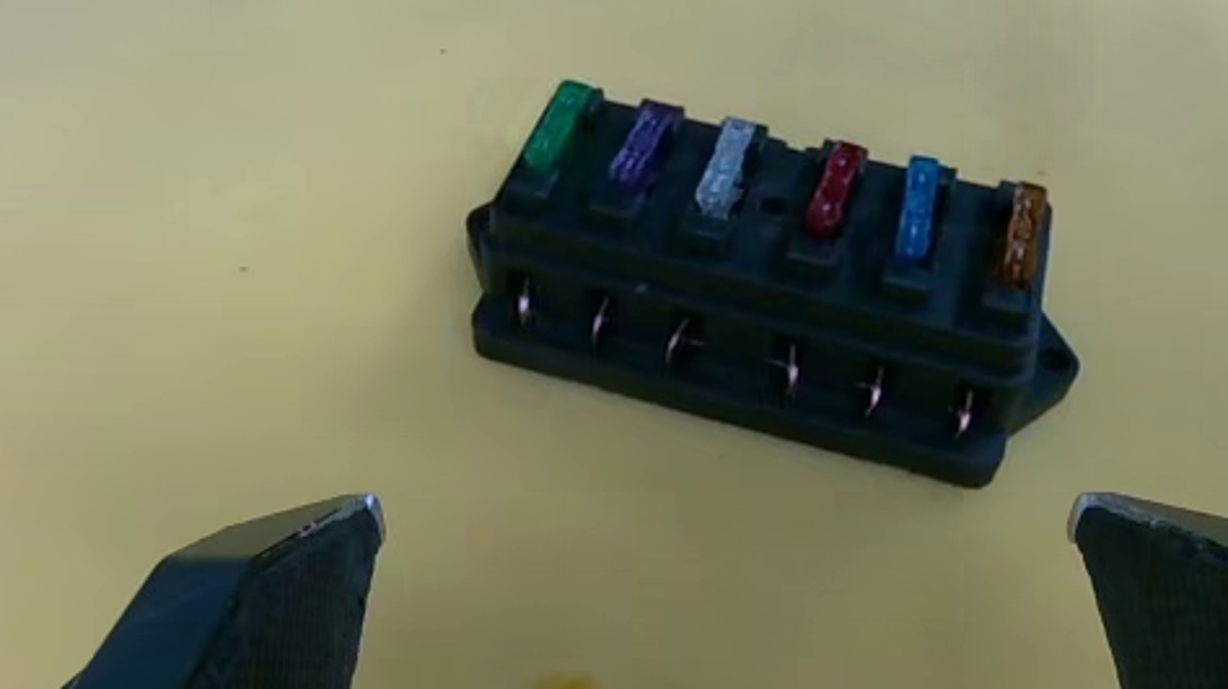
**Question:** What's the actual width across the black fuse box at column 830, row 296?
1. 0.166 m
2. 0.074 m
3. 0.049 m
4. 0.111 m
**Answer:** 3

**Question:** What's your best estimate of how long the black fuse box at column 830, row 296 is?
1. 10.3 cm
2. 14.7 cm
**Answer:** 1

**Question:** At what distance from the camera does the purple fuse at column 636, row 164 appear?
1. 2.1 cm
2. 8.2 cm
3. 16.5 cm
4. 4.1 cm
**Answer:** 3

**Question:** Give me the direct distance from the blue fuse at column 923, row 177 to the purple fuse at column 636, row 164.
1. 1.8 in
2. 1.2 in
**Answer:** 1

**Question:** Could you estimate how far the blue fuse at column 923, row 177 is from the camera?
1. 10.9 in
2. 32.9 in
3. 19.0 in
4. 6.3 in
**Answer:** 4

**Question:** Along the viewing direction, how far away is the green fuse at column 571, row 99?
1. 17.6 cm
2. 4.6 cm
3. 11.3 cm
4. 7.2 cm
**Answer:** 1

